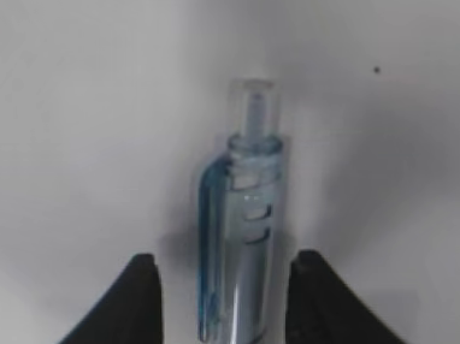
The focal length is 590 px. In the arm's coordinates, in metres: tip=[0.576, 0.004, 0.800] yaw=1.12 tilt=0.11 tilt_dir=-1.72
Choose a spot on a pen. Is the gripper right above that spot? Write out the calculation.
Pen: pixel (246, 239)
Going straight down, the gripper lands at: (220, 269)
Error right in the image ~ 0.005 m
Error up in the image ~ 0.007 m
Image right, in the arm's axes = (cos(yaw), sin(yaw)) = (cos(1.12), sin(1.12)) = (0.436, 0.900)
Image up, in the arm's axes = (-sin(yaw), cos(yaw)) = (-0.900, 0.436)
Move = error right * image right + error up * image up = 0.005 * (0.436, 0.900) + 0.007 * (-0.900, 0.436) = (-0.004, 0.008) m
Goal = tip + move = (0.576, 0.004) + (-0.004, 0.008) = (0.572, 0.012) m
Distance to move = sqrt((-0.004)**2 + 0.008**2) = 0.009 m
Lined up (within 0.02 m)? 0.009 < 0.02, so yes
